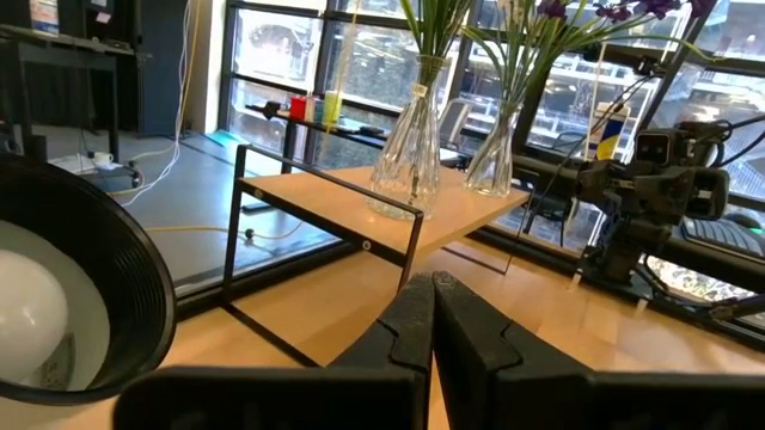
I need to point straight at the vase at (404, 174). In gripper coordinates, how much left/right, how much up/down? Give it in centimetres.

right: 0.6 centimetres, down: 2.7 centimetres

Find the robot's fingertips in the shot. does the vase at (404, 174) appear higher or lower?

higher

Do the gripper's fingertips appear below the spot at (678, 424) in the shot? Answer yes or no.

no

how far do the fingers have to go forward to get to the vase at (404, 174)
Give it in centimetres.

around 24.6 centimetres

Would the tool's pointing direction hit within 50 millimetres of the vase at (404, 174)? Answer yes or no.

yes

